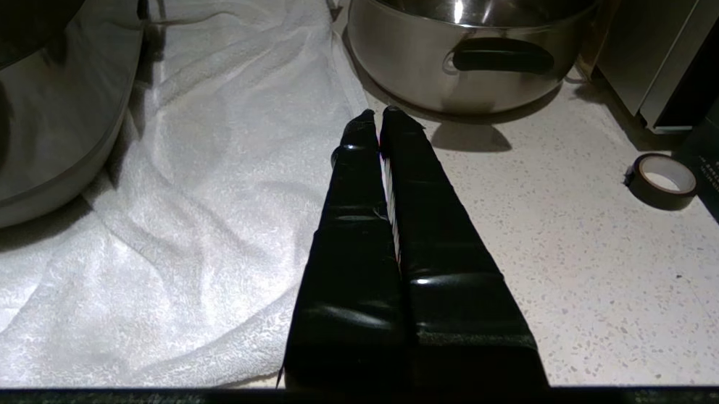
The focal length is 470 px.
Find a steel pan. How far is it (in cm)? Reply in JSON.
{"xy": [471, 6], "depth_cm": 54.8}
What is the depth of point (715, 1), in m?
0.345
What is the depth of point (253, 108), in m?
0.459
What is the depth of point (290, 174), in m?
0.400
